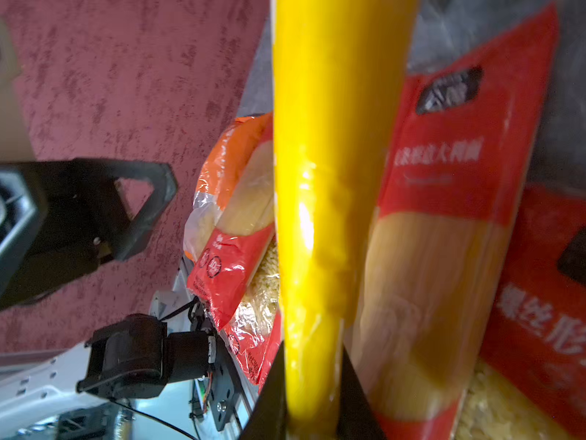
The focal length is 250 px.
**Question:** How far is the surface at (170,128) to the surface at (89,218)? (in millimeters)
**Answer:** Roughly 444 millimeters in a straight line.

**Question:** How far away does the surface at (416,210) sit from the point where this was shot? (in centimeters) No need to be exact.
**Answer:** It's 15 centimeters away.

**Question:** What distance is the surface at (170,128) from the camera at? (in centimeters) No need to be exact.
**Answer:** I'd say 55 centimeters.

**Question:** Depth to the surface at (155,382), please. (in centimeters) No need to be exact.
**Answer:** About 31 centimeters.

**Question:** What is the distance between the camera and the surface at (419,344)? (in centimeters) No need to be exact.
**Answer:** I'd estimate 13 centimeters.

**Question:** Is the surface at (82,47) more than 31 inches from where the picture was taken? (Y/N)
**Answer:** N

